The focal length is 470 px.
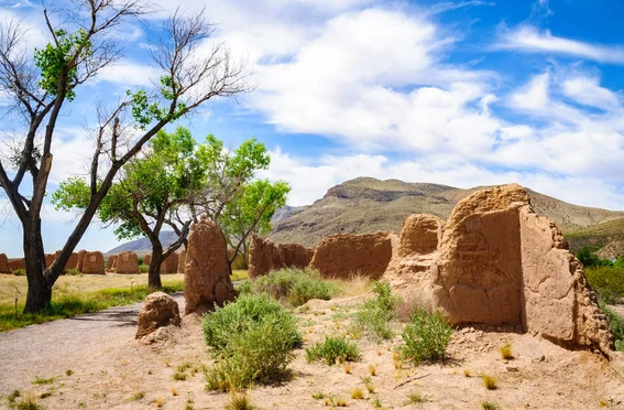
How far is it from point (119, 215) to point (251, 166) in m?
9.00

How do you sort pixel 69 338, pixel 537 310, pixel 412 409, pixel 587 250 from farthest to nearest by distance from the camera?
pixel 587 250, pixel 69 338, pixel 537 310, pixel 412 409

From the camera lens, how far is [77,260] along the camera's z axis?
36827 mm

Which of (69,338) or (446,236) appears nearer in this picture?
(446,236)

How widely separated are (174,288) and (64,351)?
13523 millimetres

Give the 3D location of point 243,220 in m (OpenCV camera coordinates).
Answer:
(-5.14, 1.21, 35.17)

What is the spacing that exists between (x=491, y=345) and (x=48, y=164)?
13.6 metres

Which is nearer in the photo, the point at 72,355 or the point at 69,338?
the point at 72,355

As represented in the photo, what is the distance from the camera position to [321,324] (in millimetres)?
10180

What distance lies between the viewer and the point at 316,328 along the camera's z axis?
9844 mm

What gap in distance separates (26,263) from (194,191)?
29.9 ft

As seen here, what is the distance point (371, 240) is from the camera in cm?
1926

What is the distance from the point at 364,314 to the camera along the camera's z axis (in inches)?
371

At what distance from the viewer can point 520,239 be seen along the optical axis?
7450 millimetres

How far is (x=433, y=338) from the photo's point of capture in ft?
22.9

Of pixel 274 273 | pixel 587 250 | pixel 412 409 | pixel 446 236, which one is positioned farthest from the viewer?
pixel 587 250

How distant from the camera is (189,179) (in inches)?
910

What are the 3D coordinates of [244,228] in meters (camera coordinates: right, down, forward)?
(-5.75, 2.04, 40.01)

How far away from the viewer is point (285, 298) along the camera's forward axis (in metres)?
15.3

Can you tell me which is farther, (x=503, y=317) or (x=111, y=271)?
(x=111, y=271)

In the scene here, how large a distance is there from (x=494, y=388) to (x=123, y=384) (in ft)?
17.2

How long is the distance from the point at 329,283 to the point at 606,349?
35.7ft

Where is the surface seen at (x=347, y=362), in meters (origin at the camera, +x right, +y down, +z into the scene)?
(0.56, 2.52, 7.48)
